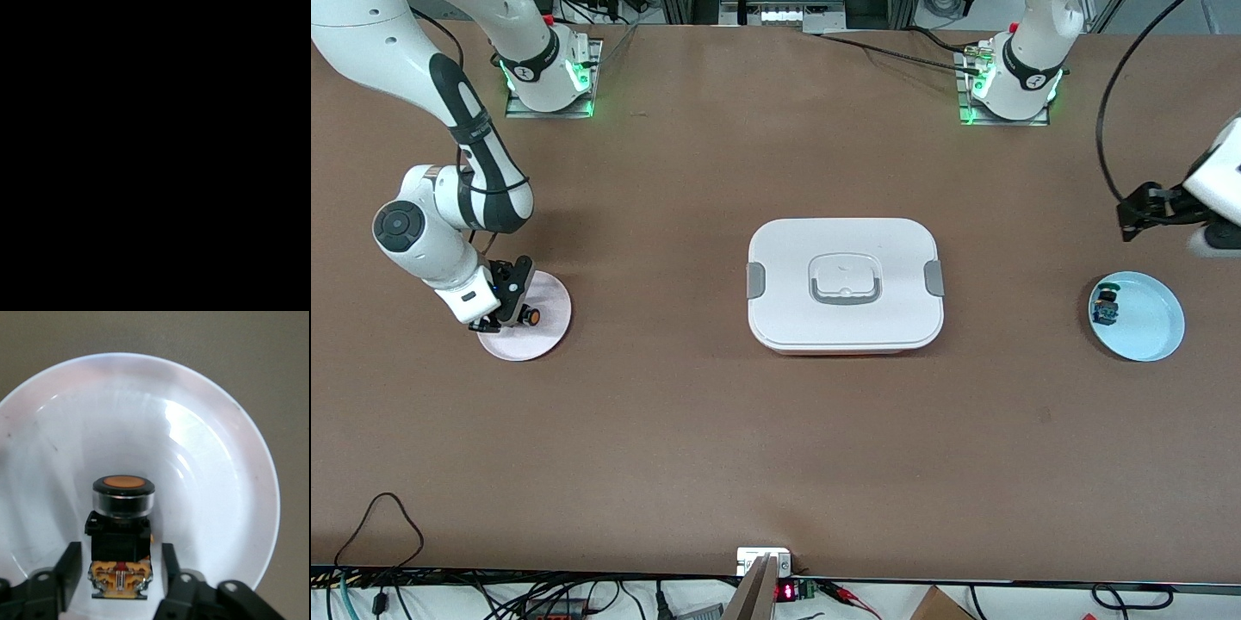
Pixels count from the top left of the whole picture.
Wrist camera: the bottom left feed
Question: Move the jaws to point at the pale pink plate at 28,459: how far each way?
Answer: Move 0.054 meters to the left and 0.066 meters up to align with the pale pink plate at 28,459.

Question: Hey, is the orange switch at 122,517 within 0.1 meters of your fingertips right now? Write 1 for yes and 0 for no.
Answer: 1

